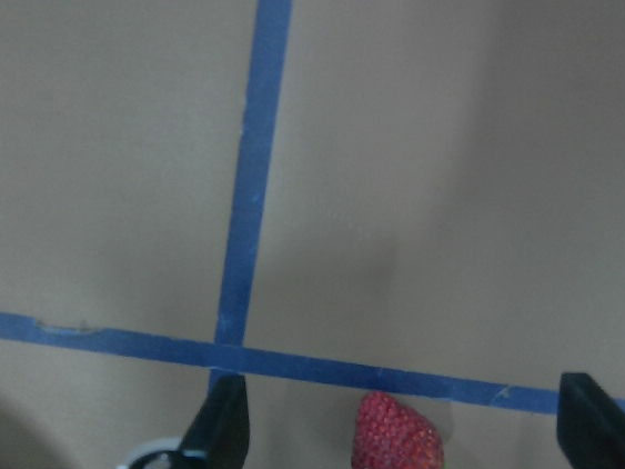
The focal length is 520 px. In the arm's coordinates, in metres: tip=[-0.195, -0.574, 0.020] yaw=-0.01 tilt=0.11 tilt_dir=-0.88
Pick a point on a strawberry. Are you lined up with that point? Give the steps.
Strawberry: pixel (397, 449)
Going straight down, the gripper lands at: (392, 355)
Error right in the picture ~ -0.001 m
Error up in the picture ~ -0.022 m
Picture right, in the arm's axes = (cos(yaw), sin(yaw)) = (cos(-0.01), sin(-0.01)) = (1.000, -0.010)
Picture up, in the arm's axes = (-sin(yaw), cos(yaw)) = (0.010, 1.000)
Move = error right * picture right + error up * picture up = -0.001 * (1.000, -0.010) + (-0.022) * (0.010, 1.000) = (-0.001, -0.022) m
Goal = tip + move = (-0.195, -0.574) + (-0.001, -0.022) = (-0.196, -0.596) m
Length of the move = sqrt((-0.001)**2 + (-0.022)**2) = 0.022 m
Lined up (within 0.02 m)? 0.022 >= 0.02, so no
